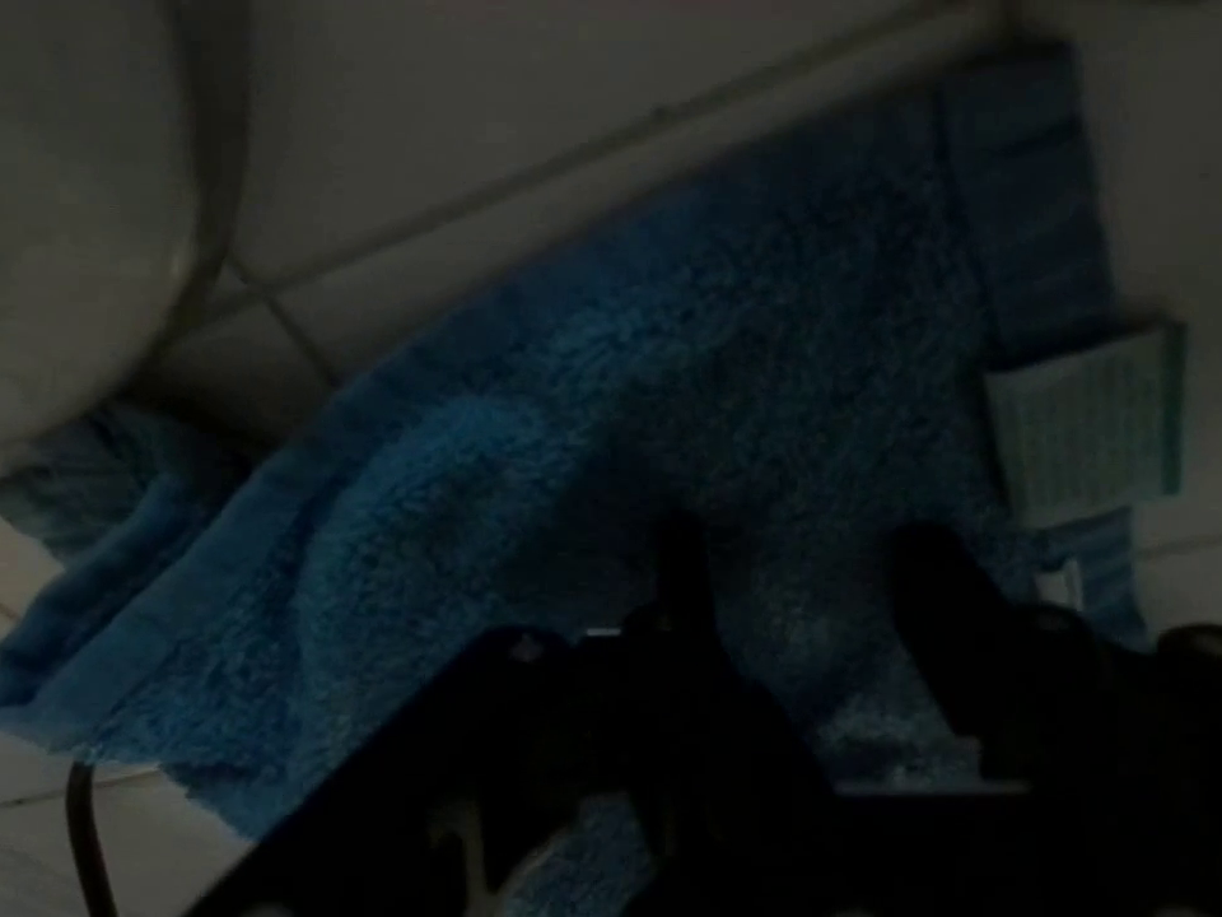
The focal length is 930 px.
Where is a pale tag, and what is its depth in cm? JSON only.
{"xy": [1087, 428], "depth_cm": 14.3}
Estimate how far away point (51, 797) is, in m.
0.271
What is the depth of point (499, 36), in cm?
11.6
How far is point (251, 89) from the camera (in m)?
0.123
